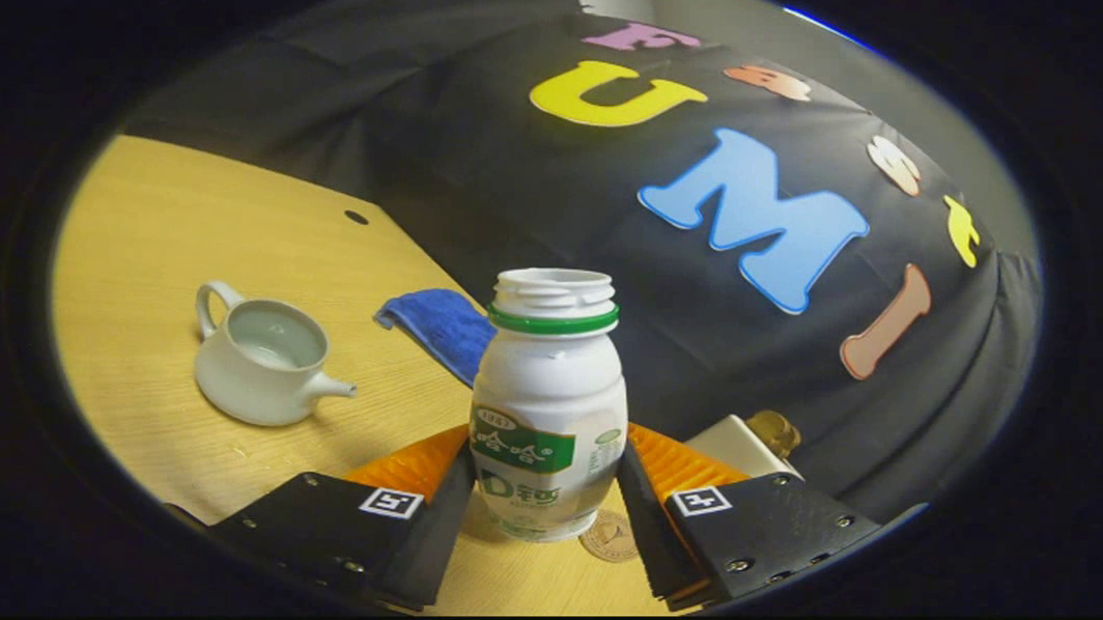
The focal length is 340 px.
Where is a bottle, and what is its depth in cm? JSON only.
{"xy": [548, 420], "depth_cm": 10.0}
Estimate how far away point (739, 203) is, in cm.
43.6
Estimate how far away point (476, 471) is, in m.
0.13
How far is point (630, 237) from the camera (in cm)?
51.7
